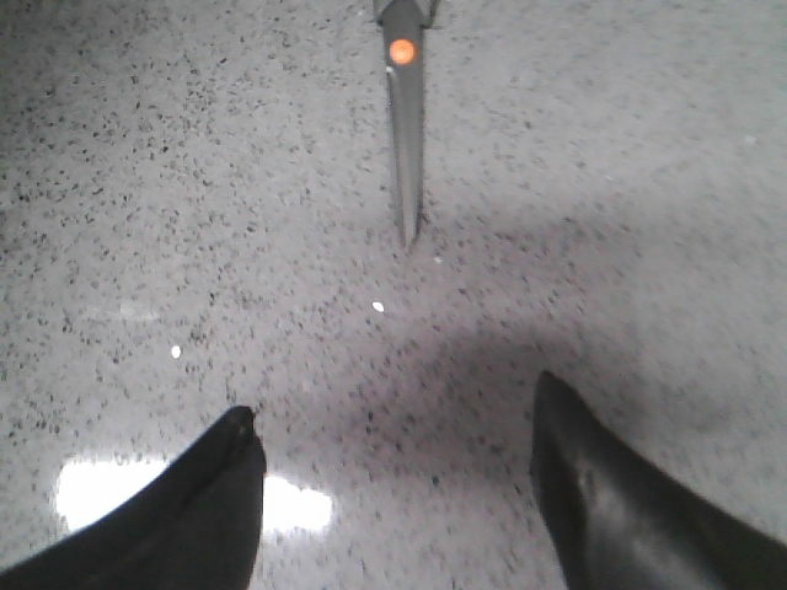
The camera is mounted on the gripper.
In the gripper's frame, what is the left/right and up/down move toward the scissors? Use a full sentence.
The gripper is lined up with the scissors once it moves 0.4 cm right and 7.7 cm up.
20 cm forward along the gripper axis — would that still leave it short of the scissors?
No.
